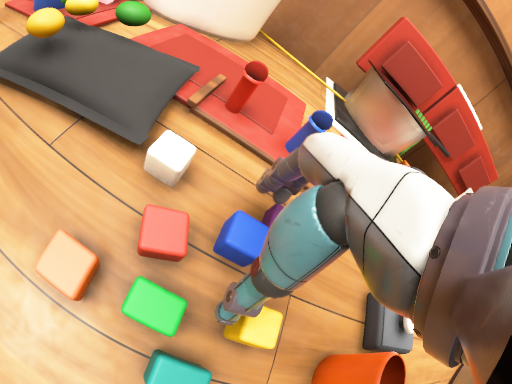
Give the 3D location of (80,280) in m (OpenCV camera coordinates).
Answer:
(-0.131, 0.066, 0.124)

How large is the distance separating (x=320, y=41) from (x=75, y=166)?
1156mm

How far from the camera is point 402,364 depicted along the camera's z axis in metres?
0.168

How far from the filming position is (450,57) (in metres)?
0.704

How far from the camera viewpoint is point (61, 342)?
0.348 feet

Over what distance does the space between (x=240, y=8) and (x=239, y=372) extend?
0.683 metres

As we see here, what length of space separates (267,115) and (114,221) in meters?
0.300

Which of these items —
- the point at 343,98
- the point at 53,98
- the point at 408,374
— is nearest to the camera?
the point at 53,98

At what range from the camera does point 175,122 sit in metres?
0.286

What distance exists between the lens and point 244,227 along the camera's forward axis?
8.60 inches

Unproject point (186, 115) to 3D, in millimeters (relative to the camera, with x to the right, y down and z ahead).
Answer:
(-101, -111, 303)

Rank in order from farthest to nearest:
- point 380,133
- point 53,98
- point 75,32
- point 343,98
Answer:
point 343,98, point 380,133, point 75,32, point 53,98

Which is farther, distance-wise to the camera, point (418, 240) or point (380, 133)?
point (380, 133)

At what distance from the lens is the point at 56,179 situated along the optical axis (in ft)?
0.545

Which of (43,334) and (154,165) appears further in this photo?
(154,165)

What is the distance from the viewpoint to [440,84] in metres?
0.607

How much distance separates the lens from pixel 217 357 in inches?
6.80

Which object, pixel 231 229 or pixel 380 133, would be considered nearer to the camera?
pixel 231 229

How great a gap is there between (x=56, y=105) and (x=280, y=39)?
109.6 centimetres

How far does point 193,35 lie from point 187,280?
50.1cm

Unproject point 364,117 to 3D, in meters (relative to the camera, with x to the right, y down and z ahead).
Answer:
(0.328, -0.225, 0.604)

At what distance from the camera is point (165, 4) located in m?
0.391
